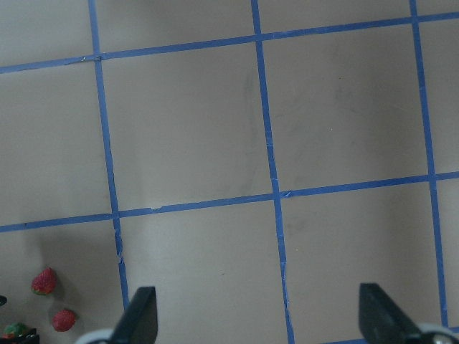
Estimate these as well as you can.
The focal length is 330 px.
Prompt: Along the viewing direction, how far away is the small red strawberry at (44,283)? Answer in a sentence.
Response: Along the camera's viewing axis, the small red strawberry at (44,283) is 47.7 centimetres out.

Prompt: How far apart sideways are the gripper tips and the small red strawberry at (44,283), and in what direction? Answer in a sentence.
Response: The lateral offset of the small red strawberry at (44,283) from the gripper fingertips is 28.3 centimetres to the left.

